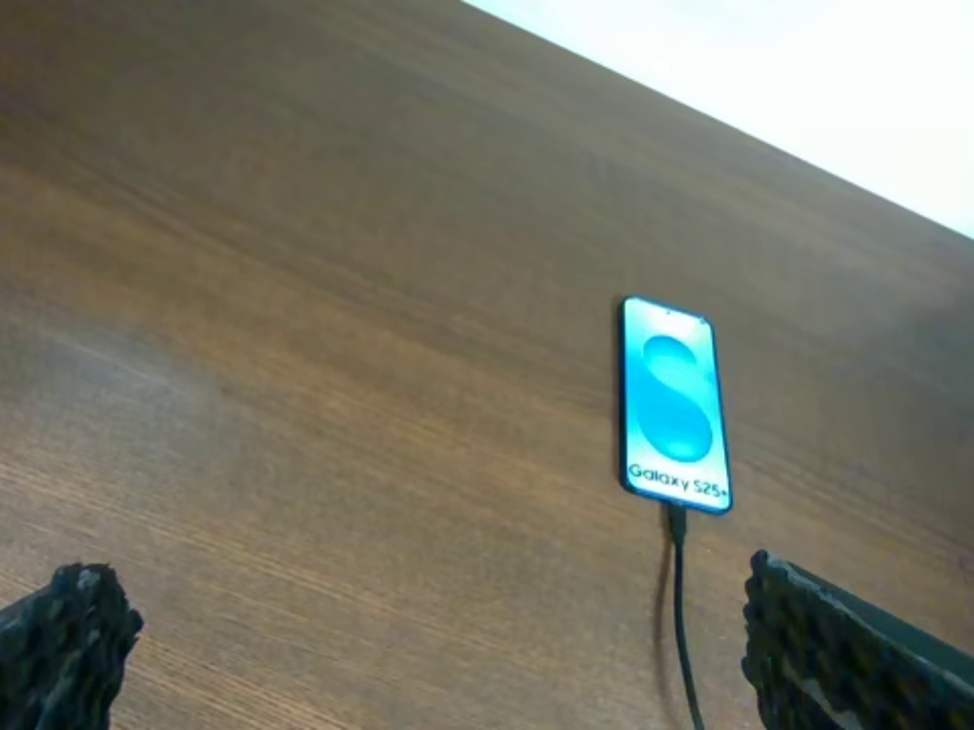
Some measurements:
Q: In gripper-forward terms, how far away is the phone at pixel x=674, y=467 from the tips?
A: 280 millimetres.
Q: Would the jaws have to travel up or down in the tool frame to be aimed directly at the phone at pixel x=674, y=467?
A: Down.
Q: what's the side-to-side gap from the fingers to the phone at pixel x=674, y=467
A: 148 millimetres to the right.
